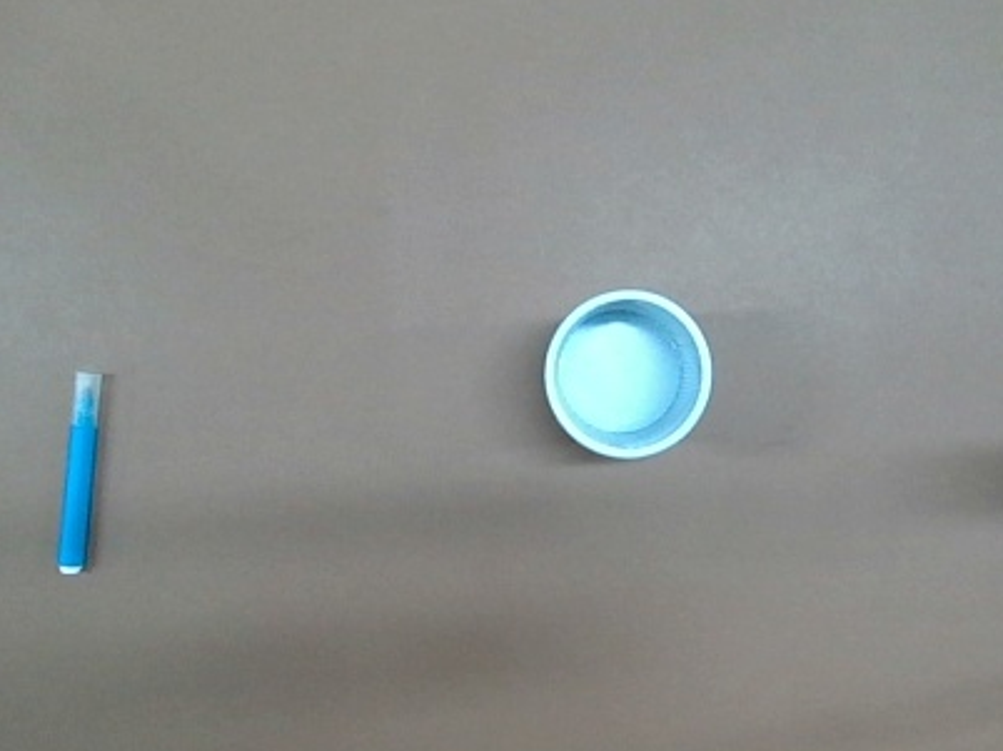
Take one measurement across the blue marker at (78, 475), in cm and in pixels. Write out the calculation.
Real size ≈ 13.0 cm
Edges: (70, 573), (88, 372)
Size in pixels = sqrt((88 - 70)^2 + (573 - 372)^2) = 202 px
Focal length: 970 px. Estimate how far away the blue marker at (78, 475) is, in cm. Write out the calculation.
Distance = focal length * real size / size in pixels = 970 * 13.0 / 202 = 62.4 cm
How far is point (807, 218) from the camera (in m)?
0.600
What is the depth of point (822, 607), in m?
0.636
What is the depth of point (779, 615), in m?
0.637
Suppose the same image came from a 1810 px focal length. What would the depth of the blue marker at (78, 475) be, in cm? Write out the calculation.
Distance = focal length * real size / size in pixels = 1810 * 13.0 / 202 = 116.5 cm
